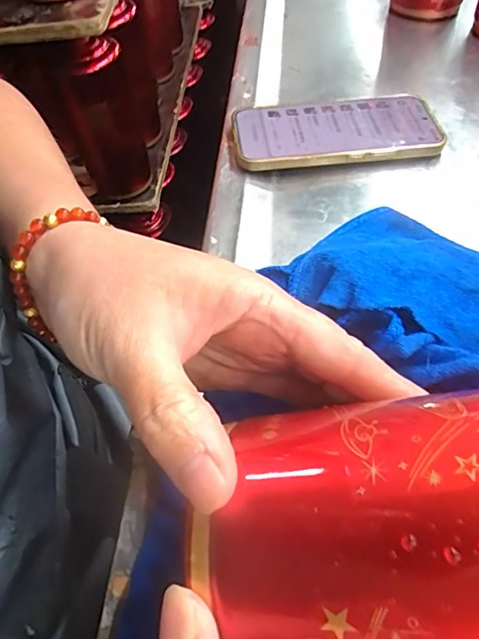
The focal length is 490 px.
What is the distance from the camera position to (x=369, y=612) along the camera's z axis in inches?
4.49

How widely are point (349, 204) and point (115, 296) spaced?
0.236m

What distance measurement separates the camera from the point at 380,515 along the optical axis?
11.8 cm

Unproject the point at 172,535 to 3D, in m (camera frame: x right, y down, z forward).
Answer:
(-0.026, 0.083, 0.190)

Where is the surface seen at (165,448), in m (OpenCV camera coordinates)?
(-0.021, 0.036, 0.139)

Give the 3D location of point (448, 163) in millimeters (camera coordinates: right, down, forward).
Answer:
(161, -120, 382)

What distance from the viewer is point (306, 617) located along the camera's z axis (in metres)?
0.120

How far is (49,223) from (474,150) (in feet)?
1.095

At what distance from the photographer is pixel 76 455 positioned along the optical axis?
294mm

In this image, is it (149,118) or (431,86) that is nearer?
(431,86)

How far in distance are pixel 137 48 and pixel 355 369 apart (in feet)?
1.799

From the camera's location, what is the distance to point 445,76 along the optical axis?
1.491ft

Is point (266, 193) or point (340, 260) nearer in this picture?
point (340, 260)

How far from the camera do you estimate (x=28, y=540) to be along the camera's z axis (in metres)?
0.218

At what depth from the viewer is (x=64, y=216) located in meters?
0.202

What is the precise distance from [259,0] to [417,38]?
190 mm

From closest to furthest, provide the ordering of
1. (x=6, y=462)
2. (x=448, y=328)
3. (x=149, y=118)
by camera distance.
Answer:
(x=6, y=462)
(x=448, y=328)
(x=149, y=118)

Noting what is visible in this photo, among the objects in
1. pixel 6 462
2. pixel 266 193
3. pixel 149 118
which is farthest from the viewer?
pixel 149 118

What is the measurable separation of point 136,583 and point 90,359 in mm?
87

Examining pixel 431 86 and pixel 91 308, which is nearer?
pixel 91 308

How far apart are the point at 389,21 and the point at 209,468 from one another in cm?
58.2

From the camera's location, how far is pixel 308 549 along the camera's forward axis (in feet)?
0.402

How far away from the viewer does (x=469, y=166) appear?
0.377 meters
